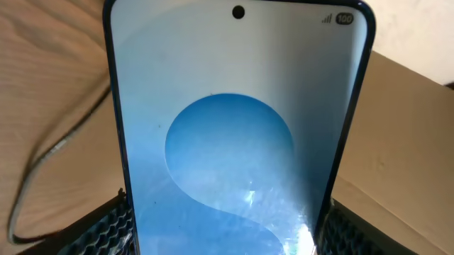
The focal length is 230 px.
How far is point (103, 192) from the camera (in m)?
0.31
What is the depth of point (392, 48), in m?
0.68
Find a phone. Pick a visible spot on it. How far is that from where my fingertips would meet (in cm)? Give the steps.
Where the fingertips would meet: pixel (226, 209), depth ≈ 9.5 cm
Phone: pixel (237, 71), depth ≈ 7.0 cm
Forward = object depth - fingertip depth = 7.0 - 9.5 = -2.5 cm
Right of the fingertips ≈ 0.4 cm
Down from the fingertips ≈ -5.1 cm
Distance = sqrt(forward^2 + right^2 + down^2) = sqrt((-2.5)^2 + 0.4^2 + (-5.1)^2) = 5.7 cm
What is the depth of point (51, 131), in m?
0.19
